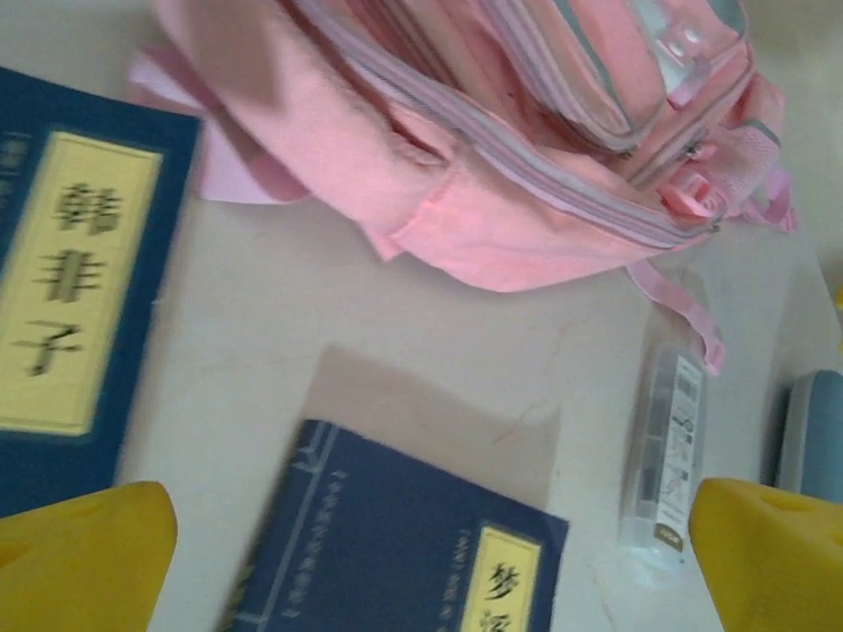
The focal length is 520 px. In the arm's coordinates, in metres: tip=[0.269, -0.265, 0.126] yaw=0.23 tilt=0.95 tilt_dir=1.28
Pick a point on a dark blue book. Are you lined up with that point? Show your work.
Dark blue book: at (376, 540)
Where the gripper would land if lowered vertically: (252, 502)
Offset right in the image: about 0.044 m
Offset up in the image: about -0.013 m
Image right, in the arm's axes = (cos(yaw), sin(yaw)) = (cos(0.23), sin(0.23)) = (0.974, 0.228)
Image up, in the arm's axes = (-sin(yaw), cos(yaw)) = (-0.228, 0.974)
Move = offset right * image right + offset up * image up = 0.044 * (0.974, 0.228) + (-0.013) * (-0.228, 0.974) = (0.046, -0.003) m
Target = tip + move = (0.269, -0.265) + (0.046, -0.003) = (0.315, -0.268) m
Distance to move = sqrt(0.046^2 + (-0.003)^2) = 0.046 m
Lined up (within 0.02 m)? 0.046 >= 0.02, so no
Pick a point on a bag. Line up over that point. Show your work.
Bag: at (528, 144)
Where the gripper would land if lowered vertically: (252, 502)
Offset right in the image: about 0.072 m
Offset up in the image: about 0.130 m
Image right, in the arm's axes = (cos(yaw), sin(yaw)) = (cos(0.23), sin(0.23)) = (0.974, 0.228)
Image up, in the arm's axes = (-sin(yaw), cos(yaw)) = (-0.228, 0.974)
Move = offset right * image right + offset up * image up = 0.072 * (0.974, 0.228) + 0.130 * (-0.228, 0.974) = (0.040, 0.143) m
Target = tip + move = (0.269, -0.265) + (0.040, 0.143) = (0.309, -0.122) m
Distance to move = sqrt(0.040^2 + 0.143^2) = 0.148 m
Already lined up (within 0.02 m)? 0.148 >= 0.02, so no
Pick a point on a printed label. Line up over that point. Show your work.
Printed label: at (74, 249)
Where the gripper would land if lowered vertically: (252, 502)
Offset right in the image: about -0.066 m
Offset up in the image: about 0.074 m
Image right, in the arm's axes = (cos(yaw), sin(yaw)) = (cos(0.23), sin(0.23)) = (0.974, 0.228)
Image up, in the arm's axes = (-sin(yaw), cos(yaw)) = (-0.228, 0.974)
Move = offset right * image right + offset up * image up = -0.066 * (0.974, 0.228) + 0.074 * (-0.228, 0.974) = (-0.081, 0.057) m
Target = tip + move = (0.269, -0.265) + (-0.081, 0.057) = (0.188, -0.208) m
Distance to move = sqrt((-0.081)^2 + 0.057^2) = 0.099 m
Already lined up (within 0.02 m)? 0.099 >= 0.02, so no
